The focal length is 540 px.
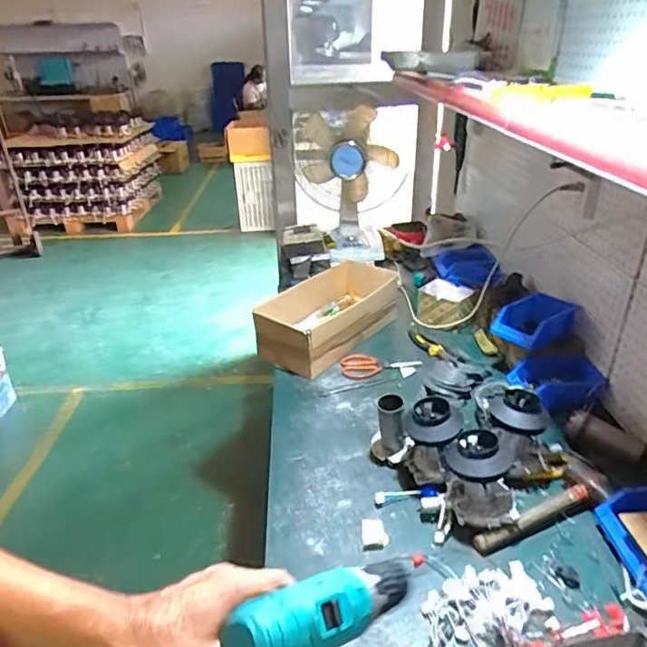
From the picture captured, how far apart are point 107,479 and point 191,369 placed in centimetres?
76.4

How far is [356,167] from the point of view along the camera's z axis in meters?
1.90

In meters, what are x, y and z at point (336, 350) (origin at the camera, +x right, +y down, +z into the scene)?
(0.034, 0.070, 1.394)

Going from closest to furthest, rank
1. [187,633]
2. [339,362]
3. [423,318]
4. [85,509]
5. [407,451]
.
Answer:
1. [187,633]
2. [407,451]
3. [339,362]
4. [423,318]
5. [85,509]

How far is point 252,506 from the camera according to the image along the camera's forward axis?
1904mm

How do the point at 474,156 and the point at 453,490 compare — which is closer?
the point at 453,490

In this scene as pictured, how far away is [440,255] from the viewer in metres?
1.94

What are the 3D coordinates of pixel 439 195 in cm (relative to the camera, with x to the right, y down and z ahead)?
(53.2, -58.6, 245.0)

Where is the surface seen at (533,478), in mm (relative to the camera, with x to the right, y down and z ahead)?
(396, 293, 1012)

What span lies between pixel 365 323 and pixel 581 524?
727mm

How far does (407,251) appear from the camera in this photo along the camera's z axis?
6.647ft

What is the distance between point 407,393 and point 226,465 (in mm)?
1062

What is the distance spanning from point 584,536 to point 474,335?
0.69 m

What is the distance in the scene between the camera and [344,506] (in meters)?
0.99

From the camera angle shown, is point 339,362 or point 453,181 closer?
point 339,362

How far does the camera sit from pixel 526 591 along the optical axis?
0.80 m

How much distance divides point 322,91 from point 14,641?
6.146 ft

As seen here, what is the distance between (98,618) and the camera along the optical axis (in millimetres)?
371

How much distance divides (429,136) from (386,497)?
6.321 ft

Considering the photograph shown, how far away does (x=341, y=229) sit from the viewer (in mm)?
2123

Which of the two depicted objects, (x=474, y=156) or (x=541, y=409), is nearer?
(x=541, y=409)

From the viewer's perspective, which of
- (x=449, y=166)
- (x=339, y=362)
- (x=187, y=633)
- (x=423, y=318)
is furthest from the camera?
(x=449, y=166)

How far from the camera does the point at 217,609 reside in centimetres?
39.8
